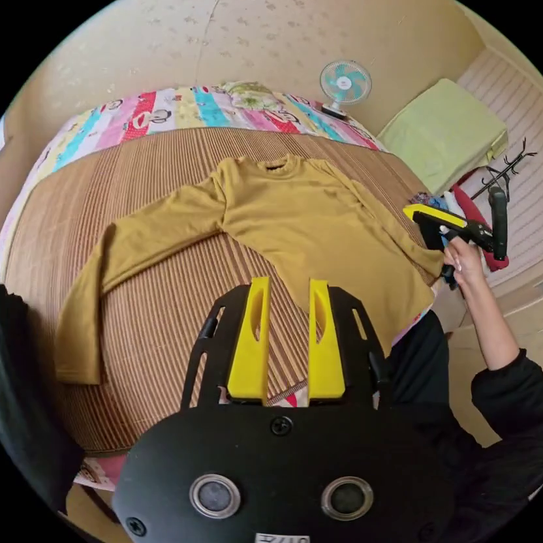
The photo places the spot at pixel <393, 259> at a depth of 16.4 inches.
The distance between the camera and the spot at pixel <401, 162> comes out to 33.0 inches.
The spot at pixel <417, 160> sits 48.8 inches from the camera.
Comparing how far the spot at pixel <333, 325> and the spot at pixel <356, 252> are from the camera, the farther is the spot at pixel <356, 252>.
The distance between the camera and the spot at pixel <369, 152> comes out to 30.1 inches.
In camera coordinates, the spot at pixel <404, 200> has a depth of 24.6 inches.
